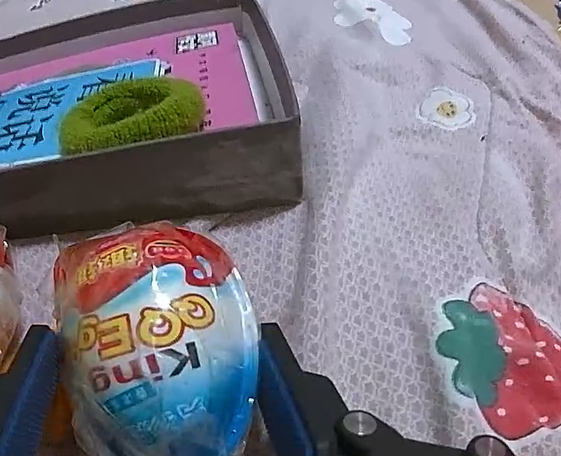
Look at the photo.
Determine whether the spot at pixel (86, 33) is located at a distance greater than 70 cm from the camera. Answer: No.
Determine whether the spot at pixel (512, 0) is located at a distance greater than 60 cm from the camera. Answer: No.
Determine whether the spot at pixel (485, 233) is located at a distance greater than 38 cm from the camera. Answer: No.
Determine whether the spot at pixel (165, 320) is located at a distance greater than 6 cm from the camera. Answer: Yes.
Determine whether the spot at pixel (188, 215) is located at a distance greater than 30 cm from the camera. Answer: No.
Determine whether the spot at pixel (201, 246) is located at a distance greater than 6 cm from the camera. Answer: Yes.
